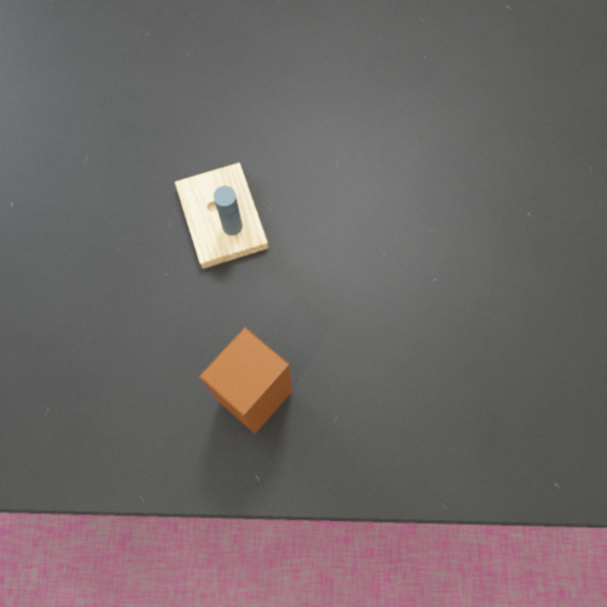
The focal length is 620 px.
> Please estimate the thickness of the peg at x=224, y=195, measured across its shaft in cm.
~1.4 centimetres
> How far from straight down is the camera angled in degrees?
~18 deg
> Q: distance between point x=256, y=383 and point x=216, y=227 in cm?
~14.6 centimetres
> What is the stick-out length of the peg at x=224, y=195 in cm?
~4.4 centimetres
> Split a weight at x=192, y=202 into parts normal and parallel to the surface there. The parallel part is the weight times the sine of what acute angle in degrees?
~0 deg
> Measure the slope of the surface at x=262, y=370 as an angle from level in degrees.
~0 deg
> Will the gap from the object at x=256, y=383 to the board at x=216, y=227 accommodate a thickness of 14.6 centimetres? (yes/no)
No
